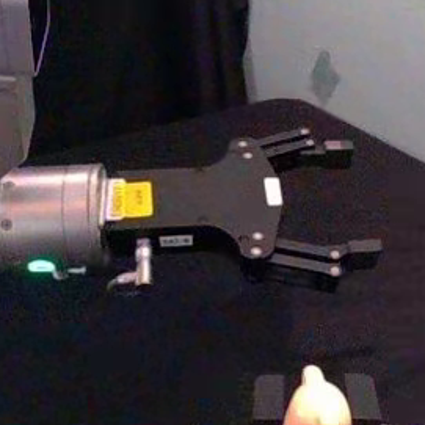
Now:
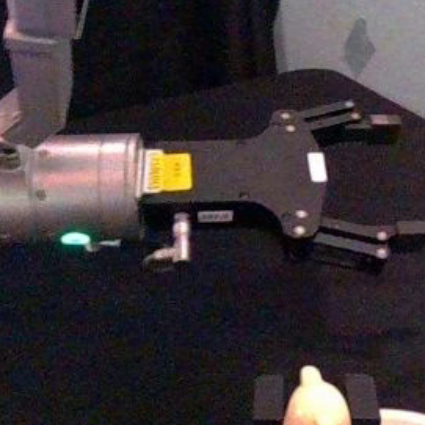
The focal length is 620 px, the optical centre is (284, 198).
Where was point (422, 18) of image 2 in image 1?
[382, 47]
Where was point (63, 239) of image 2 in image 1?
[29, 266]
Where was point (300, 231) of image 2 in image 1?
[256, 252]
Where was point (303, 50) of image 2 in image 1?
[272, 81]
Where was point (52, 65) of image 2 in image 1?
[14, 100]
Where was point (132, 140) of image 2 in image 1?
[95, 170]
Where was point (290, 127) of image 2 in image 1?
[248, 155]
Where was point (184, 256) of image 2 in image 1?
[146, 279]
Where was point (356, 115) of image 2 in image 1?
[311, 141]
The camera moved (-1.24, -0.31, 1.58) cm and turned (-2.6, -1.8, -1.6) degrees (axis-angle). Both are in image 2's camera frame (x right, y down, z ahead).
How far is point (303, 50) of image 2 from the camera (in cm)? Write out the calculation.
Same point in image 1: (272, 81)
Lens distortion: small
With the camera's turn undone = (272, 81) rotated by (2.6, 1.8, 1.6) degrees = (295, 52)
Disparity in x = 295 - 303 = -8 px, too small to triangulate
Depth ≈ 90.6 cm
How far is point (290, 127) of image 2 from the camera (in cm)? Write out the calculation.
Same point in image 1: (248, 155)
Lens distortion: small
With the camera's turn undone = (248, 155) rotated by (2.6, 1.8, 1.6) degrees = (269, 126)
Disparity in x = 269 - 290 = -21 px
Pixels from centre = 269 - 284 = -15 px
Depth = (focal length × move right - pixels from centre × move ahead) / disparity = (620 × (-1.24) - (-15) × 1.58) / (-21) = (-768.8 - (-23.7)) / (-21) = -745.1 / (-21) = 35.5 cm
